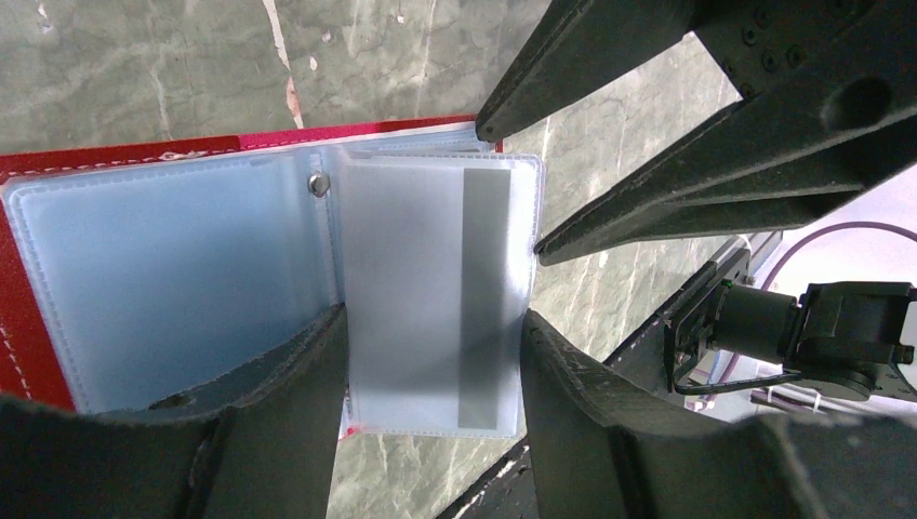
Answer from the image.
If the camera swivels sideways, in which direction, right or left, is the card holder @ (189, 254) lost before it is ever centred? Right
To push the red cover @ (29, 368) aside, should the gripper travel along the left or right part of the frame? Left
